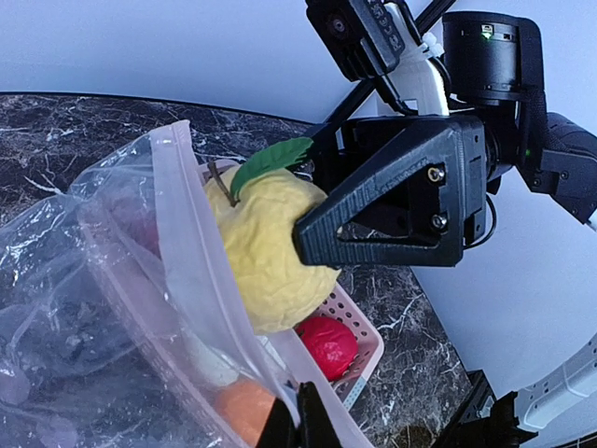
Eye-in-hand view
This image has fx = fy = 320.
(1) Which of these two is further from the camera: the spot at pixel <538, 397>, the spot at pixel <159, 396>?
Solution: I think the spot at pixel <538, 397>.
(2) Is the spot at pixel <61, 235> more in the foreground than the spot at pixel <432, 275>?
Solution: Yes
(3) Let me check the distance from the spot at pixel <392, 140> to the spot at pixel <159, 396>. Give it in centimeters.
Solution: About 28.5 centimeters apart.
